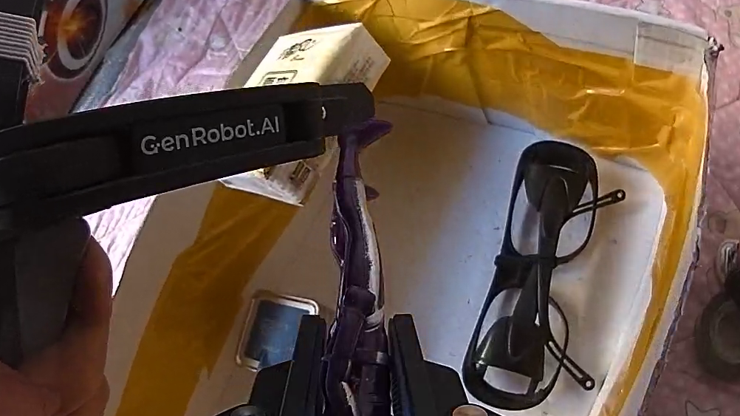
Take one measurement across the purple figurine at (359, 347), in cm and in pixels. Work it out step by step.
True size ≈ 1.4 cm
Edge pixels: (326, 346), (388, 348)
Size in the image = √((388 - 326)² + (348 - 346)²) = 62 px
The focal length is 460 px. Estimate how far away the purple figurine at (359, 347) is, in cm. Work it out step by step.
Distance = focal length × true size / size in the image = 460 × 1.4 / 62 = 10.4 cm
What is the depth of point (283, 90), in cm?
9.9
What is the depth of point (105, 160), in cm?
7.4
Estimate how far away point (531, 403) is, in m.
0.195
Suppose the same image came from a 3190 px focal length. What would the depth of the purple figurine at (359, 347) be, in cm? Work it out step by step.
Distance = focal length × true size / size in the image = 3190 × 1.4 / 62 = 72.0 cm
